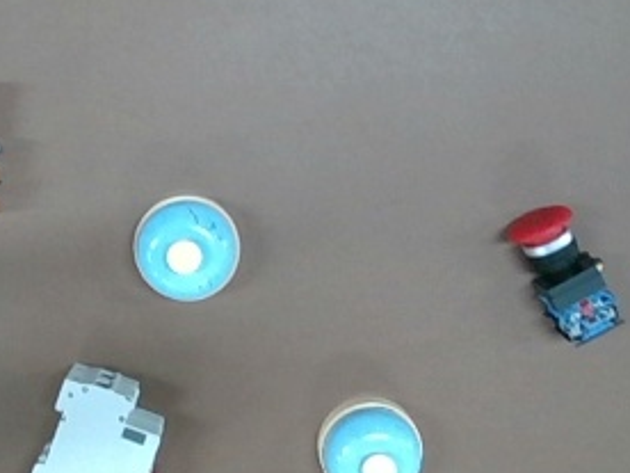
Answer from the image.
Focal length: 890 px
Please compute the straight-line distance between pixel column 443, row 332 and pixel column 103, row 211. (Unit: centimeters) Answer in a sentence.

From pixel column 443, row 332 to pixel column 103, row 211 it is 22.3 centimeters.

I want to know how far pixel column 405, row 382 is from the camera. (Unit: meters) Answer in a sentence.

Along the camera's viewing axis, pixel column 405, row 382 is 0.563 meters out.

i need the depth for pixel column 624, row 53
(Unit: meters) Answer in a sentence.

Pixel column 624, row 53 lies at roughly 0.544 meters from the camera.

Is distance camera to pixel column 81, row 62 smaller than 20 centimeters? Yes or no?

no

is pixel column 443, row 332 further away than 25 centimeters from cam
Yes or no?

yes

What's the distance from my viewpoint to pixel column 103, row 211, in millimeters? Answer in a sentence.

Pixel column 103, row 211 lies at roughly 530 millimeters from the camera.

